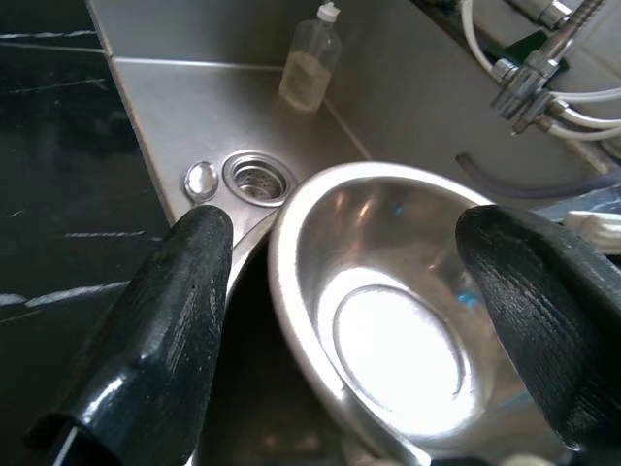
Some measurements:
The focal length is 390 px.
From where the picture was taken, the bowl at pixel (x=389, y=329) is about 15.7 centimeters away.
The surface at (x=341, y=198) lies at roughly 13.8 centimeters from the camera.
In this photo, of the surface at (x=571, y=372) and the surface at (x=324, y=260), the one closer to the camera is the surface at (x=571, y=372).
Of the surface at (x=182, y=69) and the surface at (x=67, y=247), the one in front from the camera's view is the surface at (x=67, y=247).
Depth comparison of the surface at (x=50, y=421) and the surface at (x=359, y=444): the farther is the surface at (x=359, y=444).
distance from the bowl at pixel (x=389, y=329) to the surface at (x=67, y=247) is roughly 12.8 centimeters
A string stretched from the surface at (x=182, y=69) to the surface at (x=324, y=260) would measure 56.8 centimeters.
Going straight from the surface at (x=359, y=444) to the surface at (x=571, y=372) covers 4.4 centimeters.
